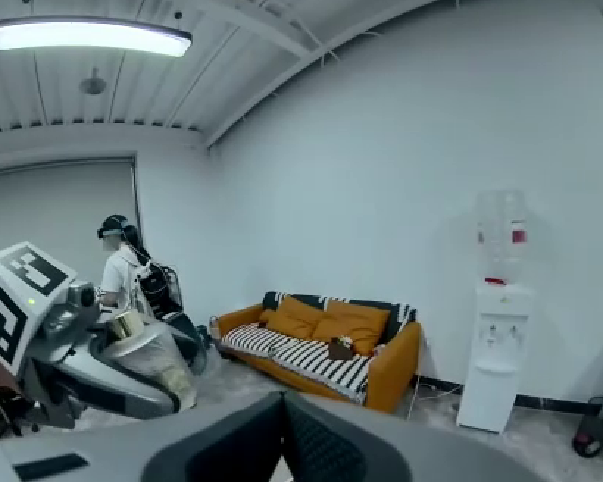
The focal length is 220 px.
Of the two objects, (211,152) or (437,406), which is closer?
(437,406)

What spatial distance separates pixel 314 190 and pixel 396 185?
75.1cm

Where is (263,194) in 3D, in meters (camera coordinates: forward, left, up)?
(2.511, 0.416, 0.530)

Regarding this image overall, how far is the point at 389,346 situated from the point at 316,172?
5.034 ft

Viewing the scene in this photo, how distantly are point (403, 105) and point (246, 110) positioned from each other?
5.671 ft

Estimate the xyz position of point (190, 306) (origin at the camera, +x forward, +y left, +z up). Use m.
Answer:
(2.610, 1.462, -0.827)

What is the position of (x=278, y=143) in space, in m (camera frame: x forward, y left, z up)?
(2.306, 0.226, 1.033)

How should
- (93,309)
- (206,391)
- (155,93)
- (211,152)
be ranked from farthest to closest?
(211,152) → (155,93) → (206,391) → (93,309)

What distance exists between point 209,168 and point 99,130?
5.107ft

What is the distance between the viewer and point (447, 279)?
1343 mm

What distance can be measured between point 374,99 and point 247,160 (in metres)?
1.606

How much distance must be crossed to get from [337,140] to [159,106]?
209.1 centimetres

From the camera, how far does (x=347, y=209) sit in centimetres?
184.2

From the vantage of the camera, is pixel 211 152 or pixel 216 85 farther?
pixel 211 152

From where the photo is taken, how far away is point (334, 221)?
1.936 metres

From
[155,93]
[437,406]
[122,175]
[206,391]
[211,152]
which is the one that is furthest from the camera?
[211,152]

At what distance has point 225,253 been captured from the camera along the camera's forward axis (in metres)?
3.104

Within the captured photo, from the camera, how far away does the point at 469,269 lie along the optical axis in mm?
1248

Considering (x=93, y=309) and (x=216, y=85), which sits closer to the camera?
(x=93, y=309)

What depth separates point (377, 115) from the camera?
1.608m

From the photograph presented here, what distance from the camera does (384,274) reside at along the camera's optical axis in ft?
5.425

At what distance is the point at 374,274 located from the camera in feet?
5.623

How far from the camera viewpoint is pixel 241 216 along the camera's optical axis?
2826 millimetres
